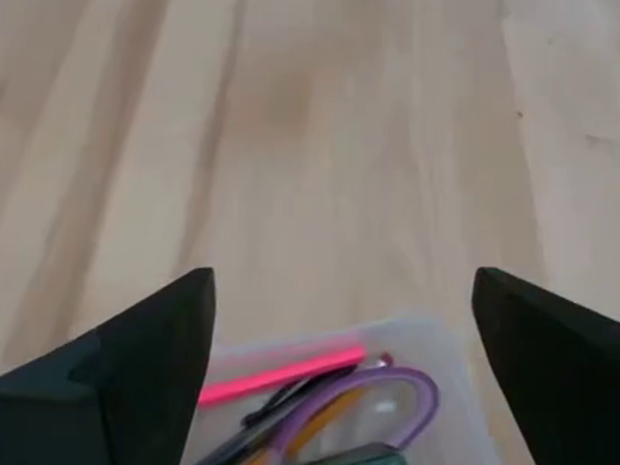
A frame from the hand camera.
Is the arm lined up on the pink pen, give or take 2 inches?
No
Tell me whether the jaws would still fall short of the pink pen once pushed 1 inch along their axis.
Yes
